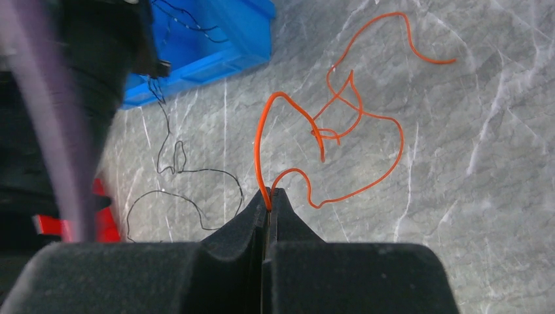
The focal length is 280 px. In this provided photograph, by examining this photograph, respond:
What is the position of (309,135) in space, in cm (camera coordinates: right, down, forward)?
(2.9, -2.2, 30.8)

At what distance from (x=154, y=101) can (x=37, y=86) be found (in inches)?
12.56

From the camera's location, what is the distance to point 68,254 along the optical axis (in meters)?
0.03

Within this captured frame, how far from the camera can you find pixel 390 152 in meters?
0.26

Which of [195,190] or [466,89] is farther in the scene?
[195,190]

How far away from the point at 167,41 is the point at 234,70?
11.0 cm

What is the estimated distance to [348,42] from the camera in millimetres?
283

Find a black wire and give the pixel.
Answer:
(190, 171)

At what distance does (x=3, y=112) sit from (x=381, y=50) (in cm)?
27.1

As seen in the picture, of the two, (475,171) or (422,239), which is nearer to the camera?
(475,171)

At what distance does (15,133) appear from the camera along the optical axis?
13.0 cm

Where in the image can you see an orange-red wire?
(366, 114)

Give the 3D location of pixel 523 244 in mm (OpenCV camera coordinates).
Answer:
(178, 66, 208)

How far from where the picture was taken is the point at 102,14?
15.5 centimetres

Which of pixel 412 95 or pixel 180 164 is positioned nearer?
pixel 412 95

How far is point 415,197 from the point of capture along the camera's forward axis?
0.25 metres

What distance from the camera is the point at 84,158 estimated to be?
5.81 inches

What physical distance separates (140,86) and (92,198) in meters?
0.28

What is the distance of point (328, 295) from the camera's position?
2.9 cm
